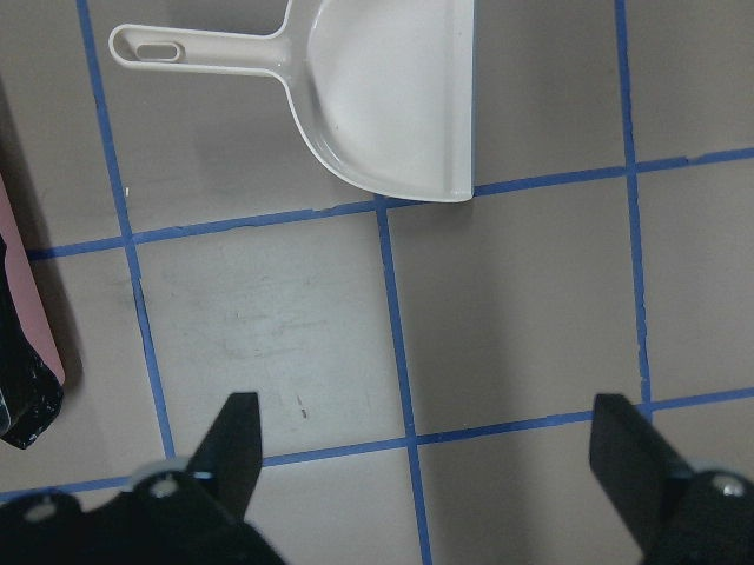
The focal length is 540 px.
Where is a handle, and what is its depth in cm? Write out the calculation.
Position in the image: (147, 47)
Edge pixels: (109, 46), (290, 53)
Size in the image = sqrt((290 - 109)^2 + (53 - 46)^2) = 181 px
Actual size: about 14.1 cm
Distance = focal length * actual size / size in the image = 540 * 14.1 / 181 = 42.1 cm
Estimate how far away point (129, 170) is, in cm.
52.5
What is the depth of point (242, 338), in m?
0.53
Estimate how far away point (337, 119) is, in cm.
49.7
